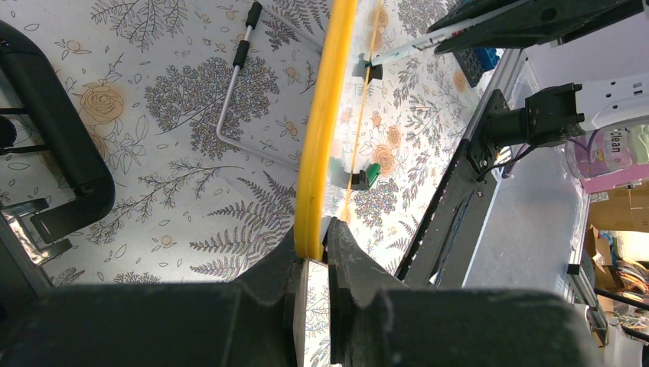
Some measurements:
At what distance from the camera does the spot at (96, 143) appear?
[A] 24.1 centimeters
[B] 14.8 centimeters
A
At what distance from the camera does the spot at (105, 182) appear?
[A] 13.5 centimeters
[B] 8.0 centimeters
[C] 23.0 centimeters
C
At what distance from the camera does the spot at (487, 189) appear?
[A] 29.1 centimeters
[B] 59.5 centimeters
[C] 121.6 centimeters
B
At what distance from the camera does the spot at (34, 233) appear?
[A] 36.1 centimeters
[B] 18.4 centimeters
B
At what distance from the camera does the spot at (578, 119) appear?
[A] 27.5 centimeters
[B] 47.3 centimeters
B
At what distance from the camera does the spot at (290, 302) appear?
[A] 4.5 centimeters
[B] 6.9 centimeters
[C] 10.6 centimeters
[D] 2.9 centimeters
B
